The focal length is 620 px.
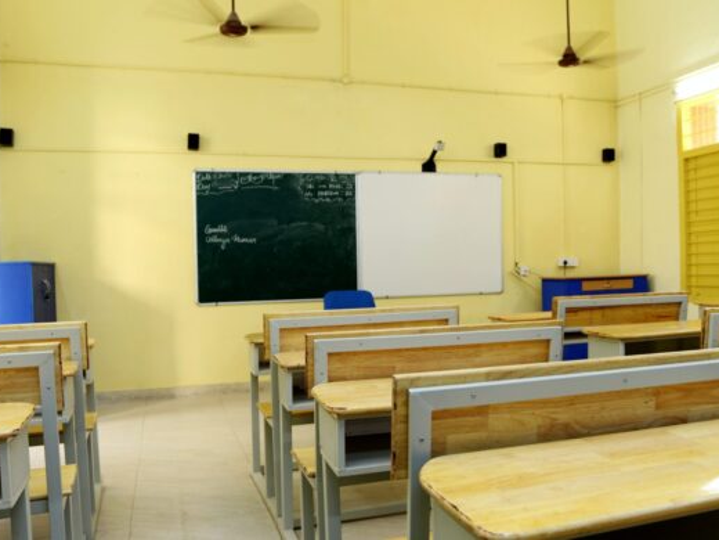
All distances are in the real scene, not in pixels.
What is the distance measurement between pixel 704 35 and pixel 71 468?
6.31m

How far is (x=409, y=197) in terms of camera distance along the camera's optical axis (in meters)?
6.20

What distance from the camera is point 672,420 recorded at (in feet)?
4.50

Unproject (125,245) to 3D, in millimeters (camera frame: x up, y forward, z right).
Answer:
(214, 5578, -2067)

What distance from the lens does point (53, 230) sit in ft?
17.8

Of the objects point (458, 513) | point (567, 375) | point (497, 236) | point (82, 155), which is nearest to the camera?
point (458, 513)

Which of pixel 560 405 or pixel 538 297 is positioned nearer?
pixel 560 405

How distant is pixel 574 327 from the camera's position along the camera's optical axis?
12.2 ft

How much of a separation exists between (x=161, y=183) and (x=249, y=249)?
3.19 ft

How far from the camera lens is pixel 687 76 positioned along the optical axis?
5.95m

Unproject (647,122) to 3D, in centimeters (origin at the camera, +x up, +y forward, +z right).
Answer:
(158, 654, 310)

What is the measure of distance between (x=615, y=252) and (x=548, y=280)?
1.31m

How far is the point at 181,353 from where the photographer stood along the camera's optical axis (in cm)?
569

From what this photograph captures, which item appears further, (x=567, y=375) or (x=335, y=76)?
(x=335, y=76)

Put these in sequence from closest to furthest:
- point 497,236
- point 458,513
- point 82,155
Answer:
1. point 458,513
2. point 82,155
3. point 497,236

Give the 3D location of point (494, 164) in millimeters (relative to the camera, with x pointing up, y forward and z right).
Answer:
(1118, 6507, 1427)

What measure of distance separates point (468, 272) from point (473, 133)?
1.45 metres

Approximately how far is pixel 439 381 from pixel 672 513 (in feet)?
1.50

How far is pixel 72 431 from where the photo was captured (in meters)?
2.57

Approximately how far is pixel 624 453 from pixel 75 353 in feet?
7.39

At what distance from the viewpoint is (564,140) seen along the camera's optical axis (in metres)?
6.76

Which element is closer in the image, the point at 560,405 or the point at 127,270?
the point at 560,405

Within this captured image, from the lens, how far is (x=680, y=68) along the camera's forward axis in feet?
19.9
